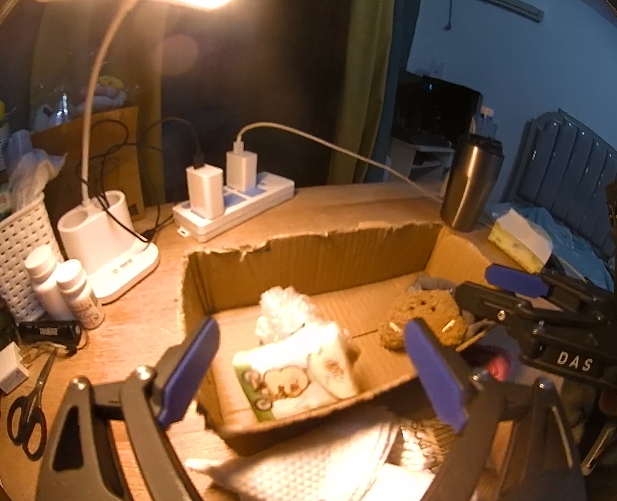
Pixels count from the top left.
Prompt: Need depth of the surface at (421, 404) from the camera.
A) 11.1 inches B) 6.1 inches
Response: B)

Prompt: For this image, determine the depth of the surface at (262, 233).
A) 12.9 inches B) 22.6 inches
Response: A)

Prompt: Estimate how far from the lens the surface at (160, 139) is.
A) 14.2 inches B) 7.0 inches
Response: A)

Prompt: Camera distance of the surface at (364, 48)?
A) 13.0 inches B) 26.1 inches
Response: B)

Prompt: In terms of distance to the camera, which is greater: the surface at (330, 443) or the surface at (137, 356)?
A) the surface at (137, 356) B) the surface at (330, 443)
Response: A)

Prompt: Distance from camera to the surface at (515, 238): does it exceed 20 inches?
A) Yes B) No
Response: B)

